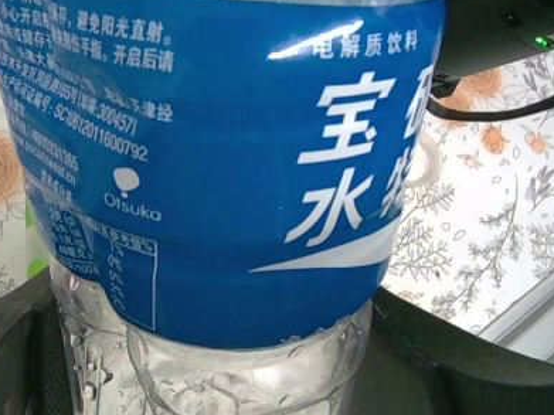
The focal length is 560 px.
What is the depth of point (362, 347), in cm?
9.7
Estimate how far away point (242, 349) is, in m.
0.076
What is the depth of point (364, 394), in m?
0.098
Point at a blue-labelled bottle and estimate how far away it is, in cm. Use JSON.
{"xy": [221, 174], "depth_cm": 6.0}
